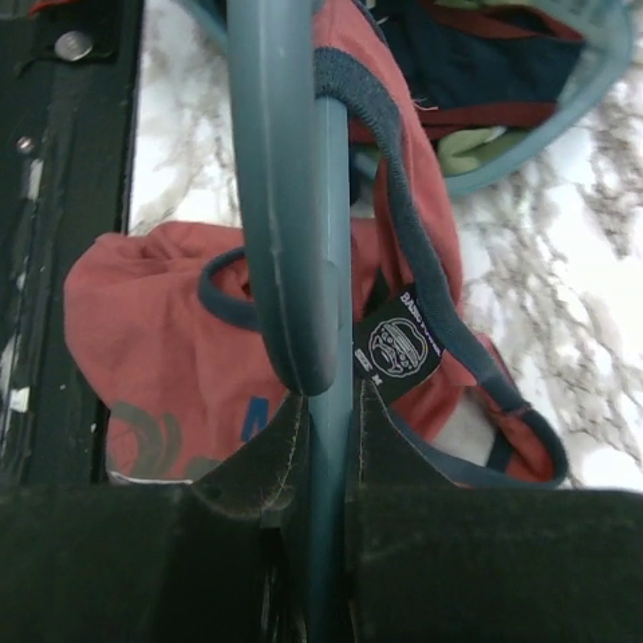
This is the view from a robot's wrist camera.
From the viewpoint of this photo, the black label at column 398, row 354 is 0.219 m away.
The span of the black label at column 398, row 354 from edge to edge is 0.035 m.
